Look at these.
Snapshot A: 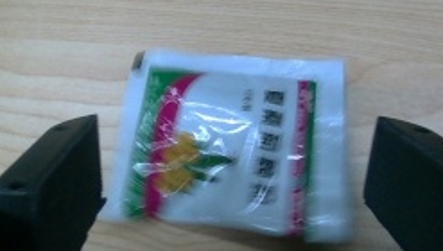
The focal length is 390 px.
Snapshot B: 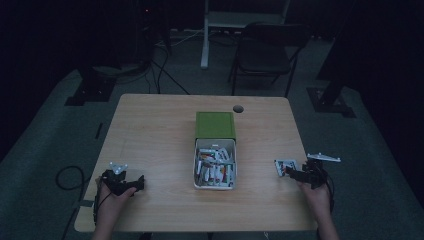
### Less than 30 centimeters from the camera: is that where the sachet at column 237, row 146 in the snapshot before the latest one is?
yes

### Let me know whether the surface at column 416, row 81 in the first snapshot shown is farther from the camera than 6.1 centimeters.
yes

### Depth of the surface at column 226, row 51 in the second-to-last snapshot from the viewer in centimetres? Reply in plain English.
The camera is separated from the surface at column 226, row 51 in the second-to-last snapshot by 16.2 centimeters.

